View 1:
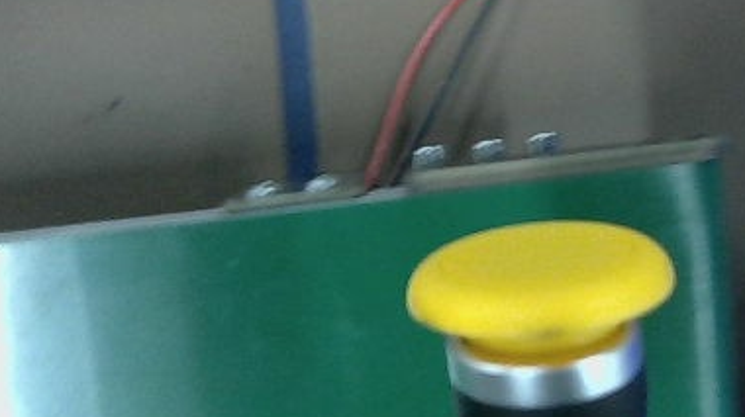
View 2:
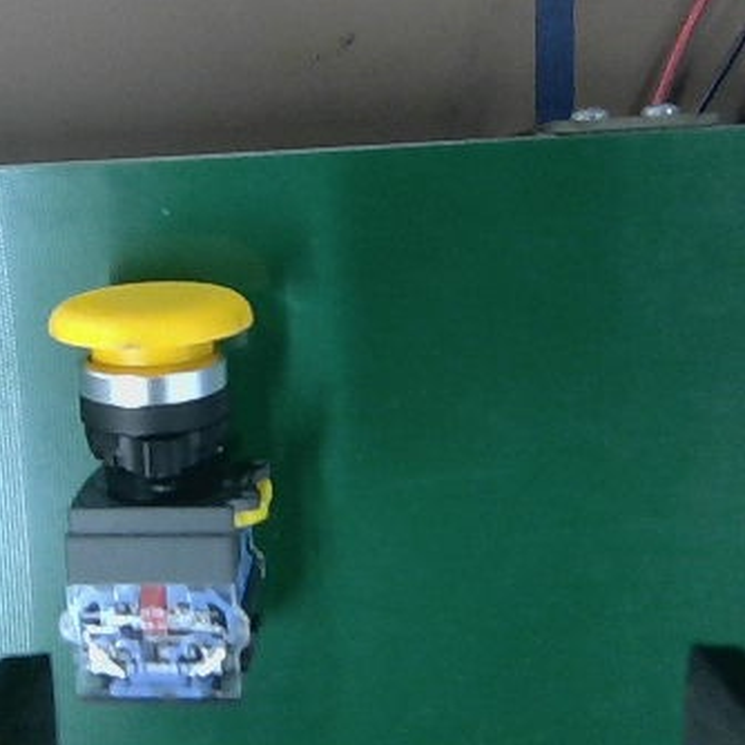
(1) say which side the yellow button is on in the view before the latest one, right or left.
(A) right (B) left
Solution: (A) right
